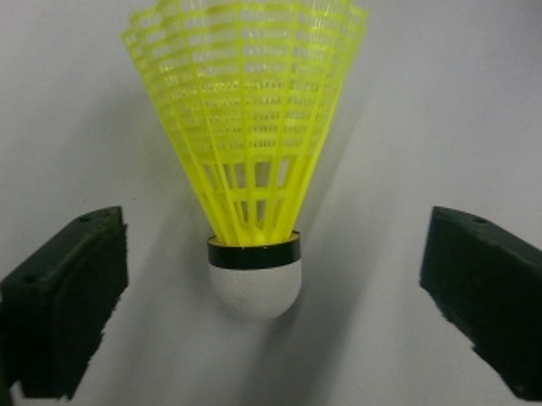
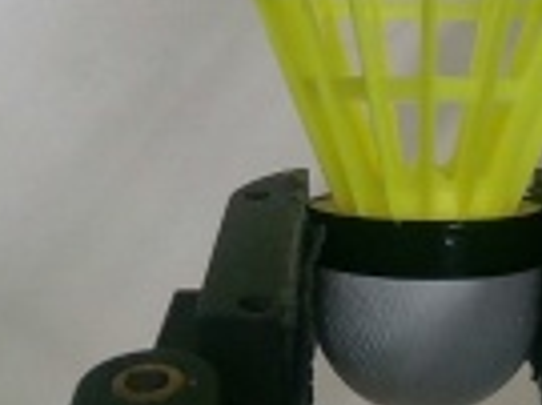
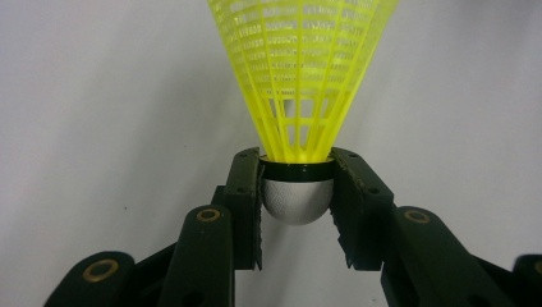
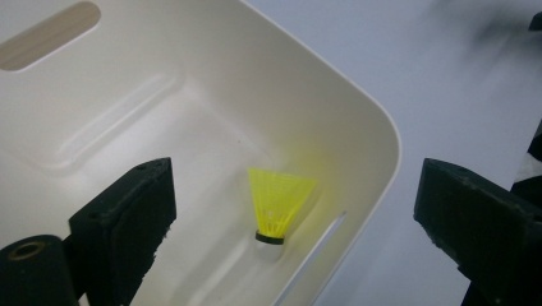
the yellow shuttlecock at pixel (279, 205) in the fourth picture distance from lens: 25.2 cm
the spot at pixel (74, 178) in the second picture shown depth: 23.9 cm
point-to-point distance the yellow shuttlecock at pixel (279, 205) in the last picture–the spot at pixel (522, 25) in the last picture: 48.2 cm
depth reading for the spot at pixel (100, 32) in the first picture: 13.7 cm
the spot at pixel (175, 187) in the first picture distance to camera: 12.8 cm
